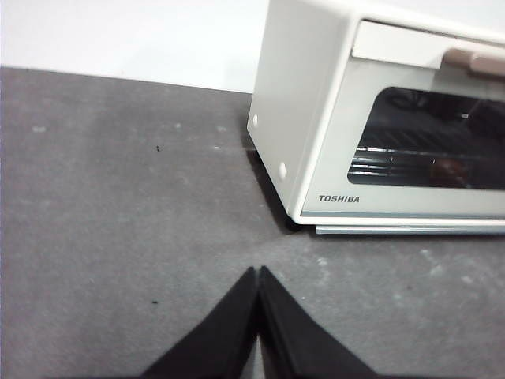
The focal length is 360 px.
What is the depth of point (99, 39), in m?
0.620
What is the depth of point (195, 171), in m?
0.428
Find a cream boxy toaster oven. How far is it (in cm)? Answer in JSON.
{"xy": [328, 133], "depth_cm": 28.2}
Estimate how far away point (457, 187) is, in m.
0.355
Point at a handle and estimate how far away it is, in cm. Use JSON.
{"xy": [476, 62], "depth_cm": 24.6}
